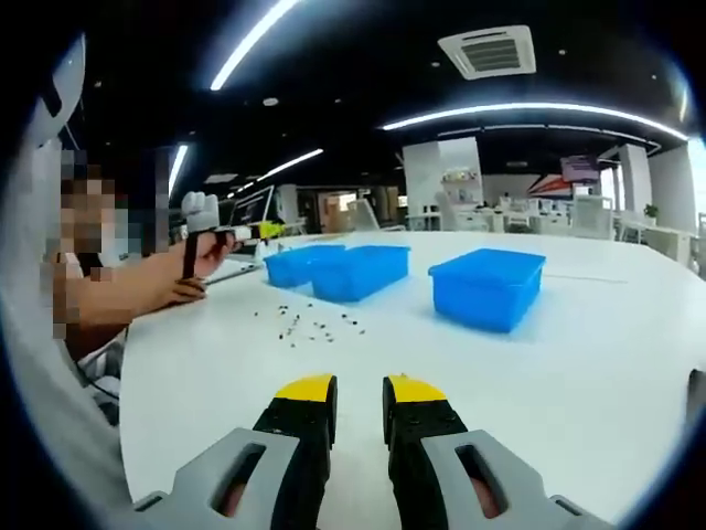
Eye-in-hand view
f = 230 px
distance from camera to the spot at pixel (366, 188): 4827 millimetres
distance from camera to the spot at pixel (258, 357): 217 millimetres
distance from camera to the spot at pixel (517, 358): 163 millimetres
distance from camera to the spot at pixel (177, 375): 170 millimetres
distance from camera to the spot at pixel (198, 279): 429 millimetres
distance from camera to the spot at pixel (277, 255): 530 millimetres
